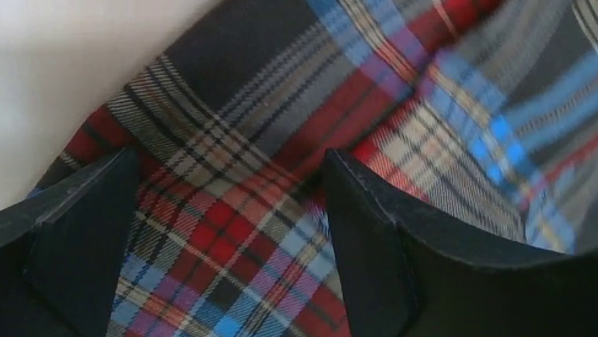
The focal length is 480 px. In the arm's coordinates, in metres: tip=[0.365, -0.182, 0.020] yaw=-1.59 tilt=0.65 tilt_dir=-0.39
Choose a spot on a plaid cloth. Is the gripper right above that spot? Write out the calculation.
Plaid cloth: pixel (227, 300)
Where the gripper would land: (227, 157)
Offset right in the image ≈ -0.002 m
Offset up in the image ≈ -0.047 m
Image right, in the arm's axes = (cos(yaw), sin(yaw)) = (cos(-1.59), sin(-1.59)) = (-0.019, -1.000)
Image up, in the arm's axes = (-sin(yaw), cos(yaw)) = (1.000, -0.019)
Move = offset right × image right + offset up × image up = -0.002 × (-0.019, -1.000) + (-0.047) × (1.000, -0.019) = (-0.047, 0.003) m
Target = tip + move = (0.365, -0.182) + (-0.047, 0.003) = (0.318, -0.179) m
Distance to move = √((-0.047)² + 0.003²) = 0.047 m
Lined up (within 0.02 m)? 0.047 ≥ 0.02, so no
